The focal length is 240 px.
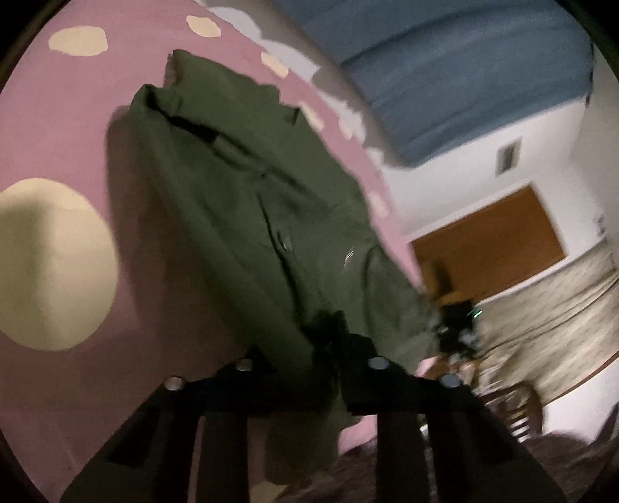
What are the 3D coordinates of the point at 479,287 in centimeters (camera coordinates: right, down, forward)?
(149.2, 24.4, 170.9)

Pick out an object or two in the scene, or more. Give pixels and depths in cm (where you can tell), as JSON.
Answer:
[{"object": "pink bedsheet", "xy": [58, 136]}, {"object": "chair", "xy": [515, 410]}, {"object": "wooden door", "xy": [488, 240], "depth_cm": 176.3}, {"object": "blue panel", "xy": [445, 77], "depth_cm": 69.4}, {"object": "dark green hooded jacket", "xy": [240, 186]}]

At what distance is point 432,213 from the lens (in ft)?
6.332

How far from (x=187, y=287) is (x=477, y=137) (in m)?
1.539

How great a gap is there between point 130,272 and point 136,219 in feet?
0.128

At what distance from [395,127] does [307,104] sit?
0.615m

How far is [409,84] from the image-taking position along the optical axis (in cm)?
74.2

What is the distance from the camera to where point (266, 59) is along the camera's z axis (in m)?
0.445

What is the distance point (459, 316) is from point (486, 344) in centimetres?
167.3

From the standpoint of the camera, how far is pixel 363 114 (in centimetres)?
96.3

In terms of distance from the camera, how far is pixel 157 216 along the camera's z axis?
14.5 centimetres

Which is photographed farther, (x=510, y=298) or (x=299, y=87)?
(x=510, y=298)

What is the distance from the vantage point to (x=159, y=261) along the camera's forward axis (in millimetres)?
138

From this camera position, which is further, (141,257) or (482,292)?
(482,292)

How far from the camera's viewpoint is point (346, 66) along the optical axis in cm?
65.7

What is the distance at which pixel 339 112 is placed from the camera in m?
0.943

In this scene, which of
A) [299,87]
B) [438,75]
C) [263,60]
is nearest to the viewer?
[263,60]

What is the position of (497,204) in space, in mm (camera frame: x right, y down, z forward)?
(1843, -551, 1759)
